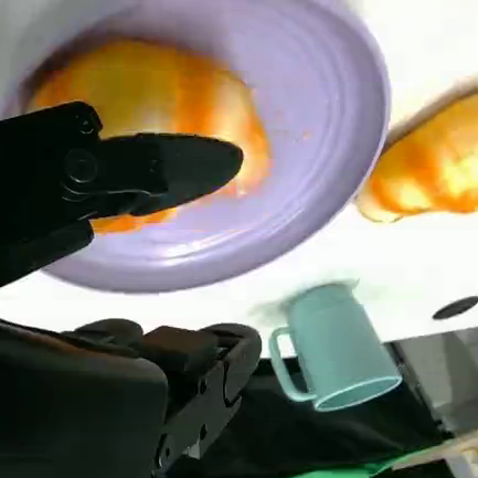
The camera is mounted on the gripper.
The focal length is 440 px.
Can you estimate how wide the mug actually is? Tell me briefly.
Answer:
The width of the mug is 3.7 inches.
